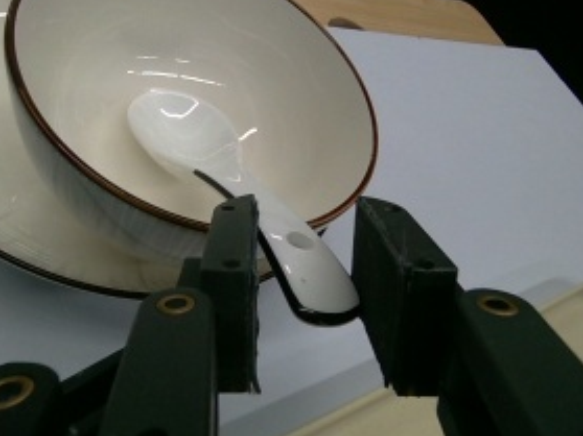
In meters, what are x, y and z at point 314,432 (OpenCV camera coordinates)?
(0.008, 0.078, 0.162)

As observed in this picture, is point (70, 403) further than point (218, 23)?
No

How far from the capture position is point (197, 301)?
0.069 metres

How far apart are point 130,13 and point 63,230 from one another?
0.079 meters

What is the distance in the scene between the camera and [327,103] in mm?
173

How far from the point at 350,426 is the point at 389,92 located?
0.753ft

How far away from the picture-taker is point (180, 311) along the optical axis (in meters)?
0.067

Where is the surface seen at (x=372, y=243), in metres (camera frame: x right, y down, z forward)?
(0.016, 0.005, 0.089)

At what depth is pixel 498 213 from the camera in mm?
306

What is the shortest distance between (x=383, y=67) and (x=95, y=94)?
0.232 metres

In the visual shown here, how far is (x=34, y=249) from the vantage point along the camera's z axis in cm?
13.4

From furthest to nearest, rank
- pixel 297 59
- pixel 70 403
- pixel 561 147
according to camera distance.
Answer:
pixel 561 147 > pixel 297 59 > pixel 70 403

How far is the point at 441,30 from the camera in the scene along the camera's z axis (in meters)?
0.470

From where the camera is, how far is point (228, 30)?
17.3 cm

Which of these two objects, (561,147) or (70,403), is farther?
(561,147)

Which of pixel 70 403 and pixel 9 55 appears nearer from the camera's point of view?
pixel 70 403

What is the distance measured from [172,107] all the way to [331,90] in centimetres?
6.1

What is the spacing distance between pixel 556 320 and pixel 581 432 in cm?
25.4

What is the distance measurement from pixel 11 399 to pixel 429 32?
0.479 metres

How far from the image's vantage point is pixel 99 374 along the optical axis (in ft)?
0.215

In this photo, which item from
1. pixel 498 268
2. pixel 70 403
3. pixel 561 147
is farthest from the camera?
pixel 561 147

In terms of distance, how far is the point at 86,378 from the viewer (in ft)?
0.210

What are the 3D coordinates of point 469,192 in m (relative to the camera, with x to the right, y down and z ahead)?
(0.115, -0.016, 0.304)
